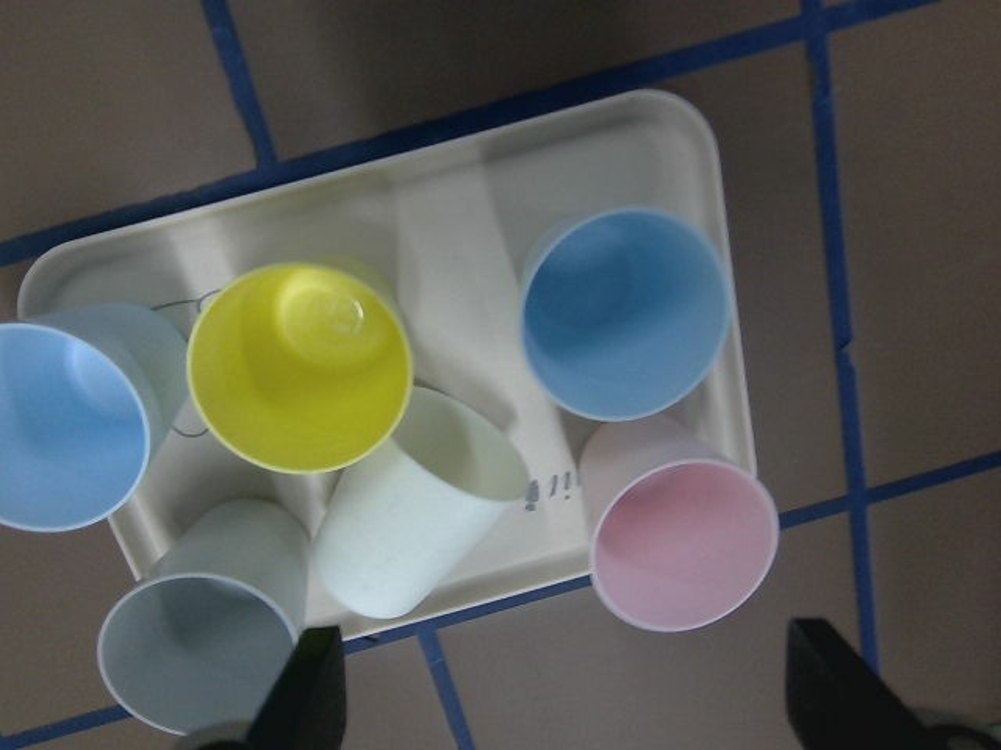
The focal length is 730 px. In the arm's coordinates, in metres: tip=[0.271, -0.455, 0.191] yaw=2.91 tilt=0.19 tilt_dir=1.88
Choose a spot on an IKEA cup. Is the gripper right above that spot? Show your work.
IKEA cup: at (627, 288)
Where the gripper would land: (493, 390)
Gap right in the picture ≈ 0.060 m
Gap up in the picture ≈ 0.049 m
Picture right, in the arm's axes = (cos(yaw), sin(yaw)) = (cos(2.91), sin(2.91)) = (-0.973, 0.230)
Picture up, in the arm's axes = (-sin(yaw), cos(yaw)) = (-0.230, -0.973)
Move = gap right · picture right + gap up · picture up = 0.060 · (-0.973, 0.230) + 0.049 · (-0.230, -0.973) = (-0.070, -0.034) m
Target = tip + move = (0.271, -0.455) + (-0.070, -0.034) = (0.201, -0.489) m
Length of the move = √((-0.070)² + (-0.034)²) = 0.078 m
Lined up (within 0.02 m)? 0.078 ≥ 0.02, so no
